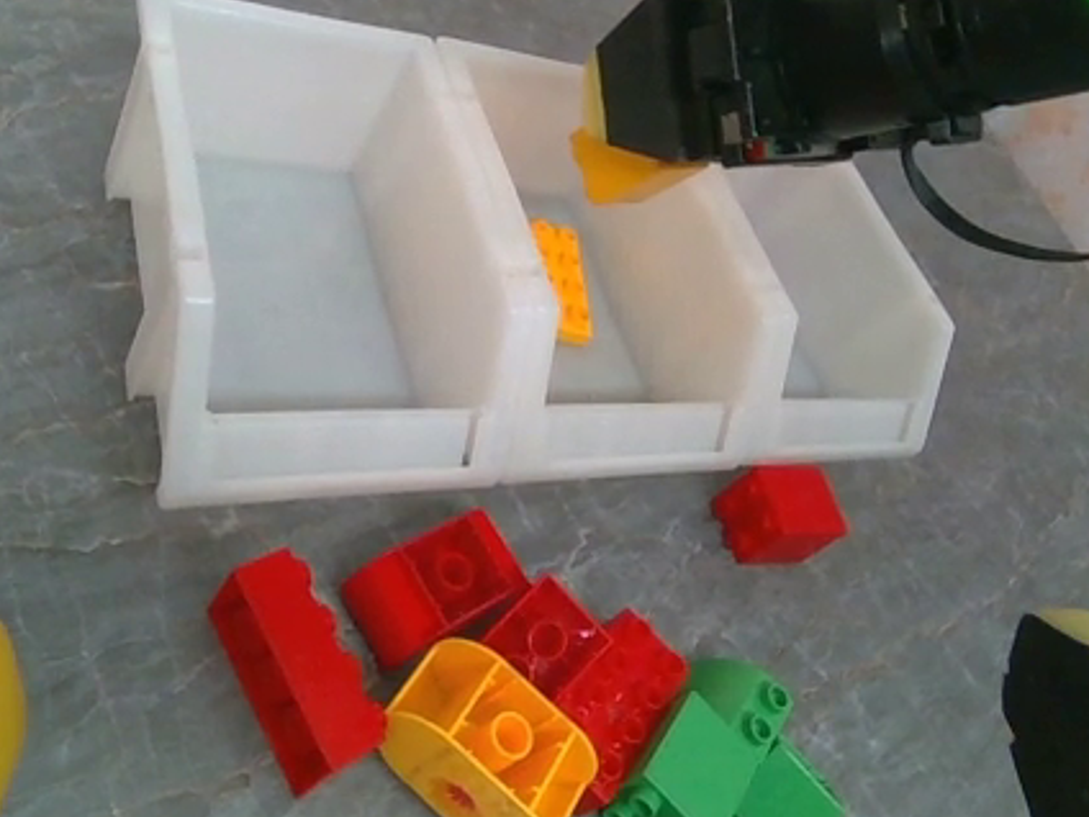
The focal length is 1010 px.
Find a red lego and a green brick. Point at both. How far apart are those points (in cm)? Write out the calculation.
Red lego: at (296, 674), depth ≈ 28.6 cm
Green brick: at (789, 810), depth ≈ 34.1 cm
Difference in the image plane ≈ 17.1 cm
Depth difference = 34.1 - 28.6 = 5.5 cm
Straight-line distance = √(difference in the image plane² + depth difference²) = √(17.1² + 5.5²) = 18.0 cm
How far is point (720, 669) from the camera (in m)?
0.370
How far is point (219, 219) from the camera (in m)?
0.410
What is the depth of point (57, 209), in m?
0.381
